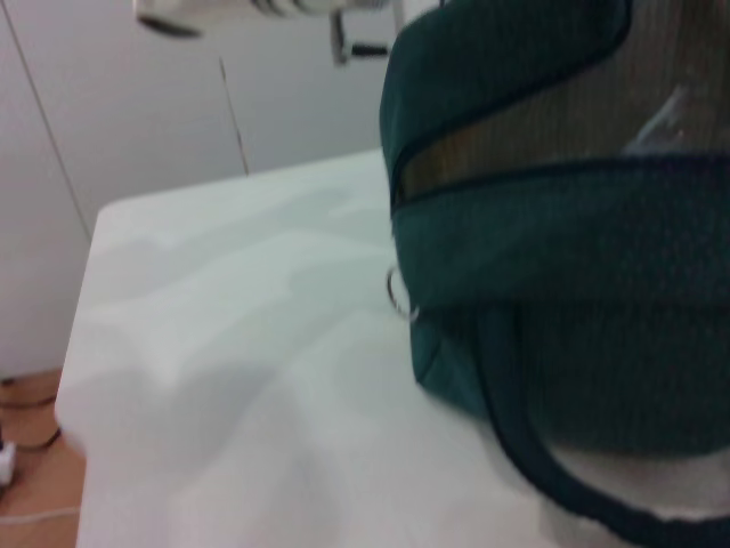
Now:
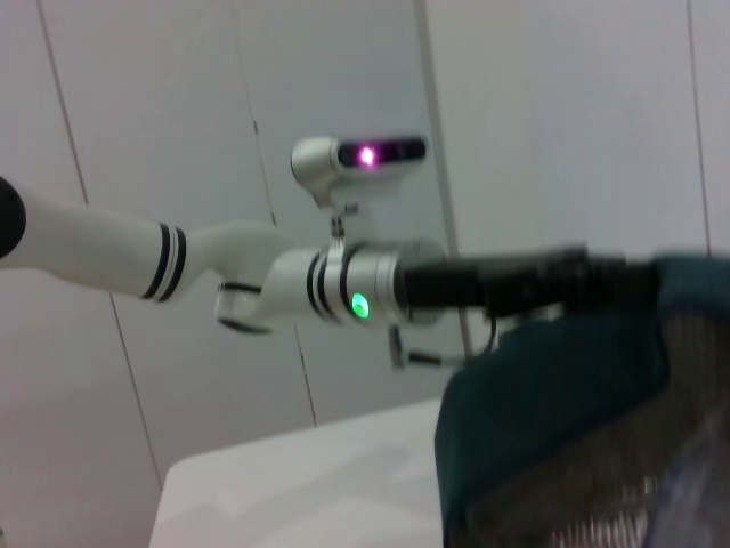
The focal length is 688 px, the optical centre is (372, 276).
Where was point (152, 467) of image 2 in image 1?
[82, 236]
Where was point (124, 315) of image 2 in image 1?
[34, 72]
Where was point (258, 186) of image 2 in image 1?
out of view
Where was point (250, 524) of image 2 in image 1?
[186, 256]
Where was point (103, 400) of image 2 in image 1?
[21, 166]
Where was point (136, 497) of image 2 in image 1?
[68, 265]
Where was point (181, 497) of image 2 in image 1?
[112, 234]
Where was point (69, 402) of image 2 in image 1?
out of view
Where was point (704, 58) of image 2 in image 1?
out of view
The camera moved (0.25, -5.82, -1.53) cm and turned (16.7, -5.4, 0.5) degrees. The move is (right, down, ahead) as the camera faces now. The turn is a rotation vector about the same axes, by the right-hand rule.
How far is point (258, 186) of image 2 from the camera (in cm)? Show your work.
Match in image 1: out of view, so can't triangulate
Depth by eye ≈ 130.6 cm
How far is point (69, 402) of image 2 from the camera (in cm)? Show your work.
Match in image 1: out of view, so can't triangulate
Depth by eye ≈ 149.6 cm
